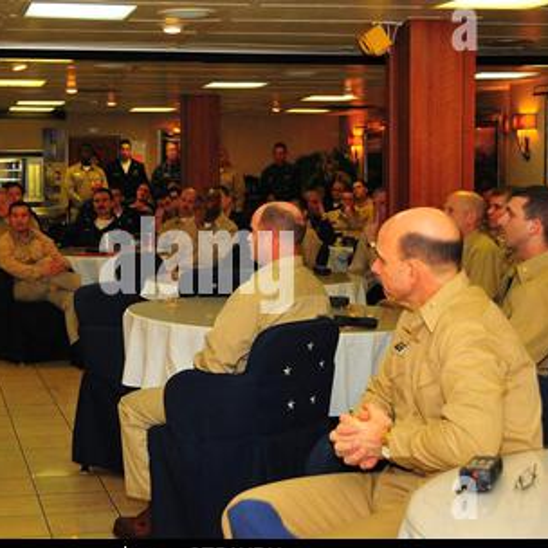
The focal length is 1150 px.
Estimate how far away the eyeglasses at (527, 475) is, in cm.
250.6
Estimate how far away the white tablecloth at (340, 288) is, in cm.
769.5
